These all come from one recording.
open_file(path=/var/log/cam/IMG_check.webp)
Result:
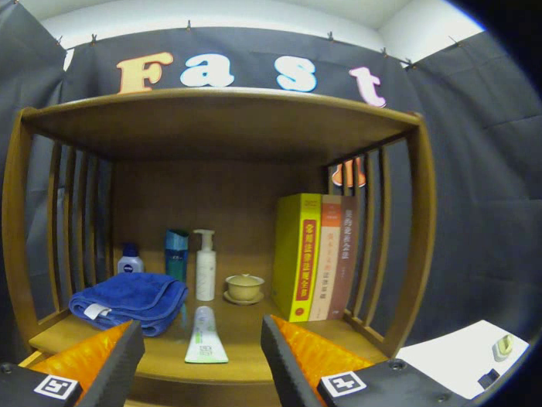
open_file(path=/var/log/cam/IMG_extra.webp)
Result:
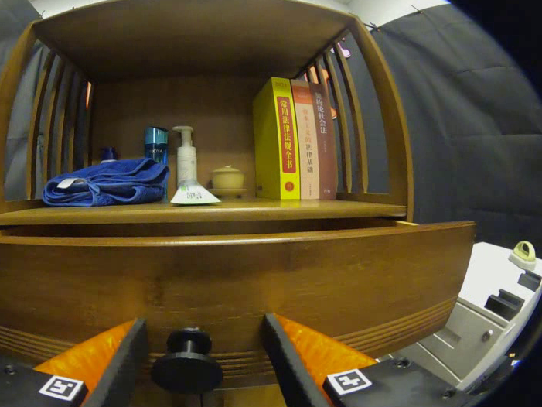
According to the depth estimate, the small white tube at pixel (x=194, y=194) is 293 millimetres from the camera.
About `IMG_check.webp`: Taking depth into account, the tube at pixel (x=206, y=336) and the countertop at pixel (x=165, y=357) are 71 millimetres apart.
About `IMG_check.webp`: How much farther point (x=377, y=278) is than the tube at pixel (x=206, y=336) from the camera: 94 millimetres.
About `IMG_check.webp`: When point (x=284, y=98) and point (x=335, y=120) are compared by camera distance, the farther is point (x=335, y=120).
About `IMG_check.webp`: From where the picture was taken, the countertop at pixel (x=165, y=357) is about 267 millimetres away.
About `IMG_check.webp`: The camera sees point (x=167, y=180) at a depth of 562 millimetres.
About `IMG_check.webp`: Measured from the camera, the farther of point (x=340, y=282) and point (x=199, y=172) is point (x=199, y=172).
